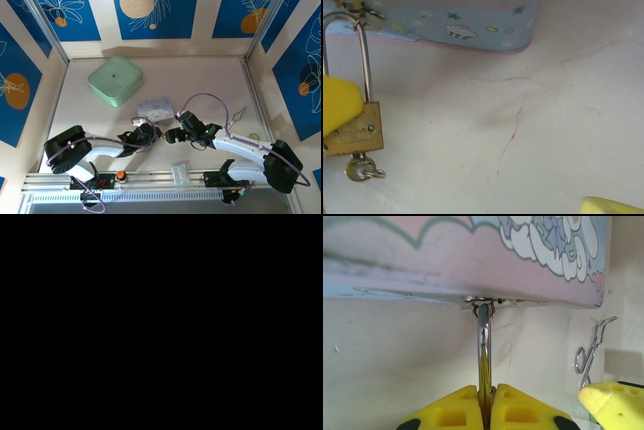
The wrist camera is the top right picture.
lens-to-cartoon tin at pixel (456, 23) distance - 5.0 in.
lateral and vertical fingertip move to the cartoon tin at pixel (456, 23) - 0.1 in to the right; 2.2 in up.
